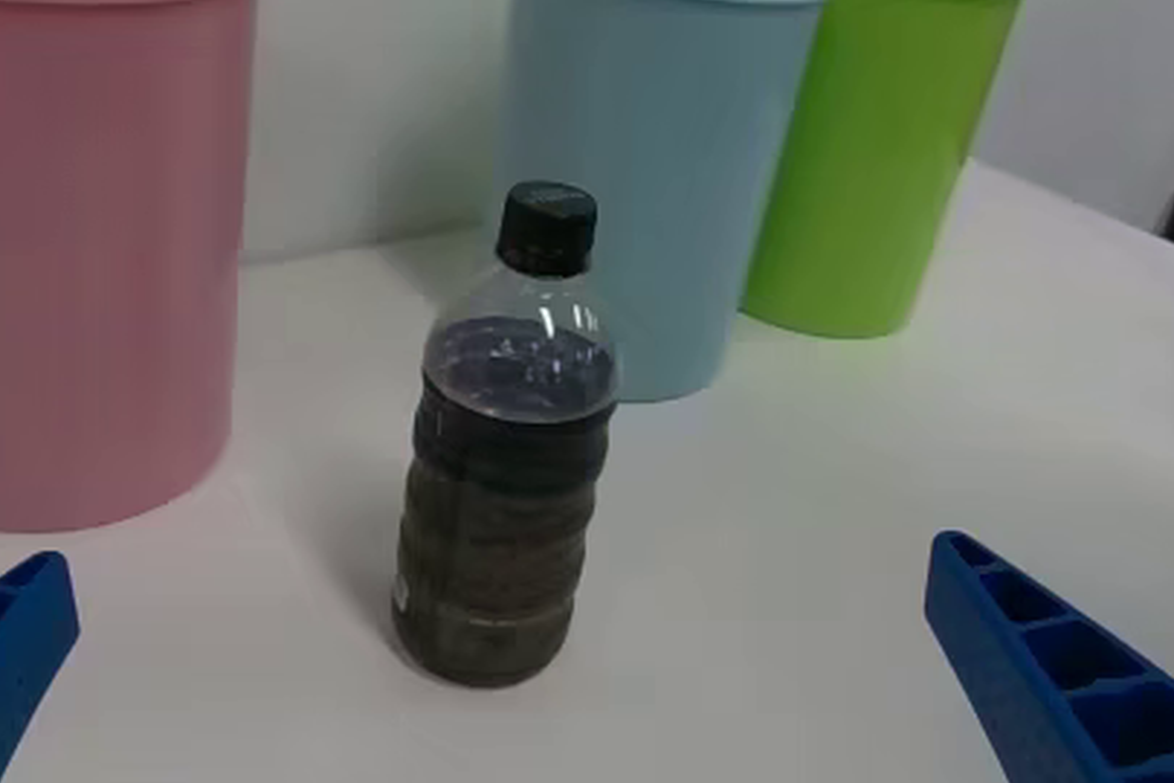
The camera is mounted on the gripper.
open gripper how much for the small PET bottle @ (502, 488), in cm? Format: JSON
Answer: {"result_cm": 6.5}
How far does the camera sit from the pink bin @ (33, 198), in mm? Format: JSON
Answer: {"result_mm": 394}
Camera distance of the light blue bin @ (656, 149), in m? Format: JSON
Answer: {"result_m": 0.546}
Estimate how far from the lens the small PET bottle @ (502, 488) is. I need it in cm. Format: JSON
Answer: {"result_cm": 37.6}
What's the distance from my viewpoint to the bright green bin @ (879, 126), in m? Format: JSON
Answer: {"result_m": 0.649}
